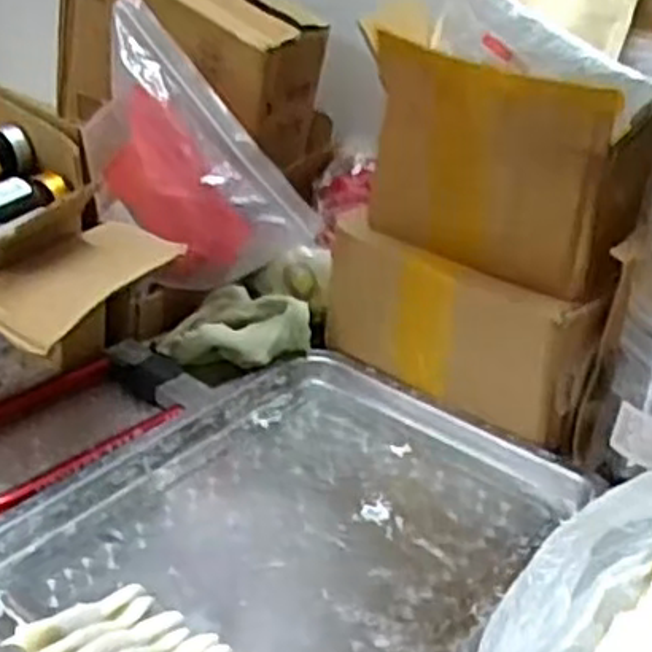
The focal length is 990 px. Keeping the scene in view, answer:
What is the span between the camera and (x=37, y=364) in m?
0.756

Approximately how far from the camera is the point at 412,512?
2.254ft

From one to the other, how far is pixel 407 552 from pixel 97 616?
20.7cm

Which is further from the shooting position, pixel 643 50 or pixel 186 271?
pixel 186 271

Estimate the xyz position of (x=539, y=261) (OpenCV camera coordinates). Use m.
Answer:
(0.147, -0.044, 0.698)

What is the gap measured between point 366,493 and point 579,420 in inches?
6.64

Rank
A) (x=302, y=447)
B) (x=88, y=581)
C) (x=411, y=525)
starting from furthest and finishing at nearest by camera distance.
(x=302, y=447)
(x=411, y=525)
(x=88, y=581)

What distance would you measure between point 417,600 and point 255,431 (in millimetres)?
203

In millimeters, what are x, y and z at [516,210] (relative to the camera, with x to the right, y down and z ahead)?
(129, -78, 691)

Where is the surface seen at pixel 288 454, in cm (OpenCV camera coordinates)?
(-2.8, 9.5, 73.3)

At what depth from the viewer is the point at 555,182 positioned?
2.189ft

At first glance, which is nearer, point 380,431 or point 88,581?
point 88,581

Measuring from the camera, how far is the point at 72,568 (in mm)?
601

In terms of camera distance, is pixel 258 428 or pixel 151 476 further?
pixel 258 428

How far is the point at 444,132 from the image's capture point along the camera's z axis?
27.09 inches

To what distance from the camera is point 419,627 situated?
593 millimetres

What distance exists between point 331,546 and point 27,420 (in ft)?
0.855

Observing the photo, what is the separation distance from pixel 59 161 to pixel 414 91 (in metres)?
0.263

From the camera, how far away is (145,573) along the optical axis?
0.614 m

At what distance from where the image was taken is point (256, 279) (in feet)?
2.918

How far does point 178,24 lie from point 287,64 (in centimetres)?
9.5

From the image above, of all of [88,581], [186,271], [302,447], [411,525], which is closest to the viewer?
[88,581]

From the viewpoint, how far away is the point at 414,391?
0.796 m
